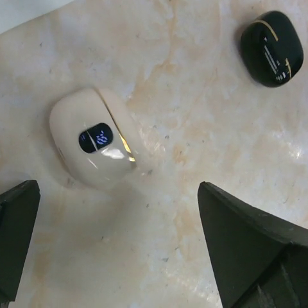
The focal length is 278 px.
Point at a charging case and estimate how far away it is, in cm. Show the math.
Pixel: (271, 48)
Edge pixels: (255, 20), (287, 82)
Span in pixels = √((287 - 255)² + (82 - 20)²) = 70 px
True span ≈ 5.2 cm
Distance from the camera = focal length × true span / span in pixels = 278 × 5.2 / 70 = 20.7 cm
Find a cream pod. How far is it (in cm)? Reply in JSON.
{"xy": [96, 144], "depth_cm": 14.3}
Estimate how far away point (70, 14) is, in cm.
16.1
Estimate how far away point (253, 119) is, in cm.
22.0
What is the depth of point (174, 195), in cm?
19.2
